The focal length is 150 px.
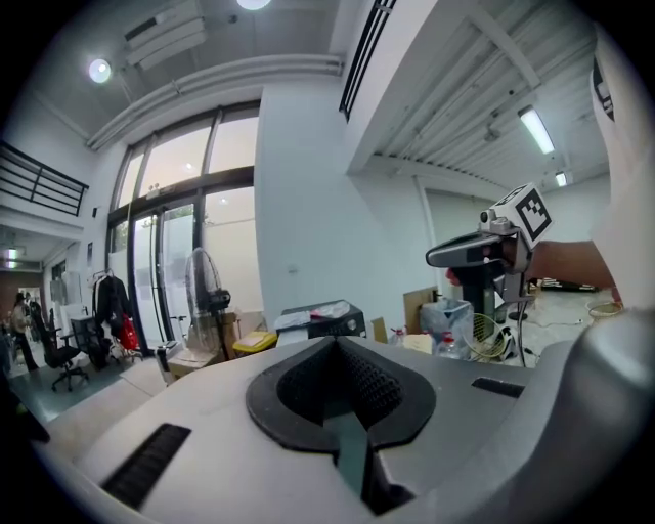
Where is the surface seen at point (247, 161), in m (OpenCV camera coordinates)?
(-1.284, -1.552, 1.942)

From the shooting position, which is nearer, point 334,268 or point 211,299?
point 211,299

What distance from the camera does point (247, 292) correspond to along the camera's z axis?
192.4cm

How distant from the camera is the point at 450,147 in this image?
1605 millimetres

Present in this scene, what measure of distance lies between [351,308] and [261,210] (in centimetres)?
145.7

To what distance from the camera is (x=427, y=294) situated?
6.505ft

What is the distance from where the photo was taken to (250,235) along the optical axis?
195.8 cm

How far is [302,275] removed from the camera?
1.723 meters

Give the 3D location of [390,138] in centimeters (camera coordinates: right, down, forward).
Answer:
(74.1, -156.7, 157.5)

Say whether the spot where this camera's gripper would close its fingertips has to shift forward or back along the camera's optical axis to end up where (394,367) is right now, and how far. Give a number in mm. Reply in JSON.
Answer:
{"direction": "back", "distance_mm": 46}

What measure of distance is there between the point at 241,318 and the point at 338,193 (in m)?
2.026

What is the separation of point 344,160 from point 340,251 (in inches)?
50.02

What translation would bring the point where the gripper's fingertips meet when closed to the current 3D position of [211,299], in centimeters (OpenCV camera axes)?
(-88.2, 21.3, 83.8)

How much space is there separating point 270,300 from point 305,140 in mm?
2133

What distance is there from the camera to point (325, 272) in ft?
5.821

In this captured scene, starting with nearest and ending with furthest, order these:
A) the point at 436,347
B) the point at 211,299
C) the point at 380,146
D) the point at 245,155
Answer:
the point at 211,299 → the point at 436,347 → the point at 380,146 → the point at 245,155

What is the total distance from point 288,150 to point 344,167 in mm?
782

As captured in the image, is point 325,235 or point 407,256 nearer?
point 325,235

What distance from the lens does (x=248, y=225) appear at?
1959mm

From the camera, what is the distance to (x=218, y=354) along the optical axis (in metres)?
1.099

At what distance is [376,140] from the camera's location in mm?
1316

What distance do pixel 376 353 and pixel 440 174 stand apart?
3.153 meters

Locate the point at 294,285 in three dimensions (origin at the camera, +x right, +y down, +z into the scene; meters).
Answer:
(-0.418, 0.250, 1.701)

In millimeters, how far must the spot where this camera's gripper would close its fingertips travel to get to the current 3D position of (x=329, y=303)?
1389

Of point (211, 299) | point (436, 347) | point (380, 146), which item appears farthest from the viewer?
point (380, 146)

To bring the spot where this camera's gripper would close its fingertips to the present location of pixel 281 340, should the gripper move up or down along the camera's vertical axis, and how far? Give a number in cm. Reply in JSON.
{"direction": "down", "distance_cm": 40.7}

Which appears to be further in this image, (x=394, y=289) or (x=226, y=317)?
(x=394, y=289)
